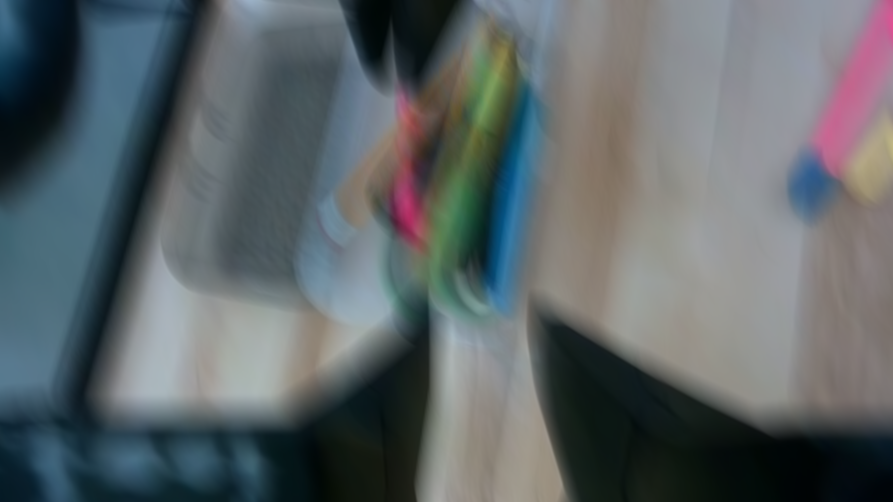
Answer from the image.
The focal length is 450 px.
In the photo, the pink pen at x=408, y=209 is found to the left of the gripper.
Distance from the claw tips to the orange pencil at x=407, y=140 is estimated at 205 millimeters.
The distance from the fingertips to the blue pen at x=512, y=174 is 175 millimeters.
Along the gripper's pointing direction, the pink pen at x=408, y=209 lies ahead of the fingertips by 179 millimeters.
